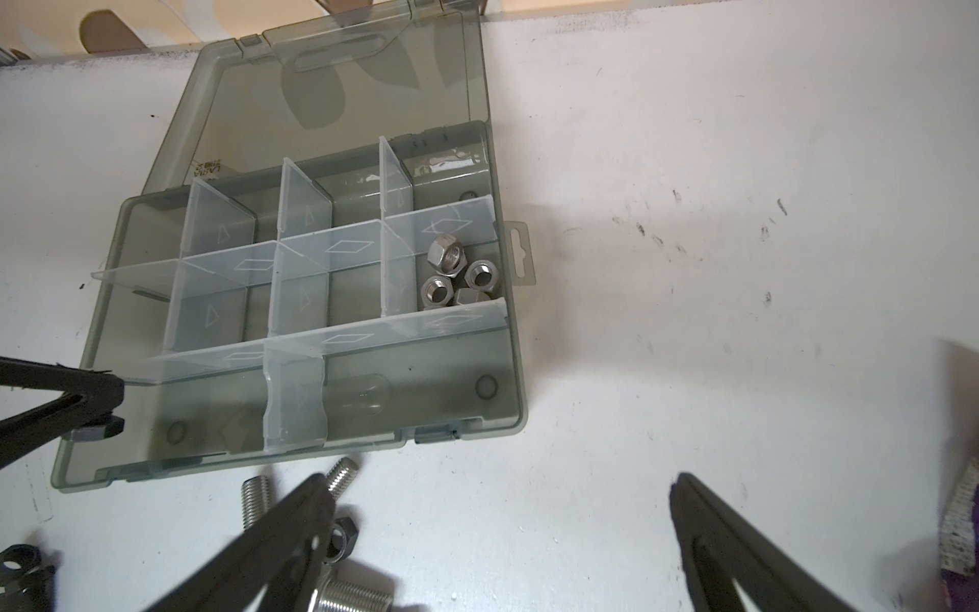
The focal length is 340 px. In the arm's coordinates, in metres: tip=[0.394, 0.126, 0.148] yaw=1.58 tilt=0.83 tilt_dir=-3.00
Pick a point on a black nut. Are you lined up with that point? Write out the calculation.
Black nut: at (344, 532)
Going straight down, the gripper lands at: (524, 466)
Gap right in the picture ≈ -0.113 m
Gap up in the picture ≈ -0.038 m
Picture right, in the arm's axes = (cos(yaw), sin(yaw)) = (cos(1.58), sin(1.58)) = (-0.009, 1.000)
Picture up, in the arm's axes = (-sin(yaw), cos(yaw)) = (-1.000, -0.009)
Move = gap right * picture right + gap up * picture up = -0.113 * (-0.009, 1.000) + (-0.038) * (-1.000, -0.009) = (0.039, -0.113) m
Goal = tip + move = (0.394, 0.126) + (0.039, -0.113) = (0.433, 0.013) m
Length of the move = sqrt(0.039^2 + (-0.113)^2) = 0.120 m
Lined up (within 0.02 m)? 0.120 >= 0.02, so no
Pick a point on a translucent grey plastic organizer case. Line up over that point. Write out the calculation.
Translucent grey plastic organizer case: at (273, 345)
Going straight down, the gripper lands at: (524, 466)
Gap right in the picture ≈ -0.148 m
Gap up in the picture ≈ 0.062 m
Picture right, in the arm's axes = (cos(yaw), sin(yaw)) = (cos(1.58), sin(1.58)) = (-0.009, 1.000)
Picture up, in the arm's axes = (-sin(yaw), cos(yaw)) = (-1.000, -0.009)
Move = gap right * picture right + gap up * picture up = -0.148 * (-0.009, 1.000) + 0.062 * (-1.000, -0.009) = (-0.061, -0.149) m
Goal = tip + move = (0.394, 0.126) + (-0.061, -0.149) = (0.333, -0.023) m
Length of the move = sqrt((-0.061)^2 + (-0.149)^2) = 0.161 m
Already lined up (within 0.02 m)? 0.161 >= 0.02, so no
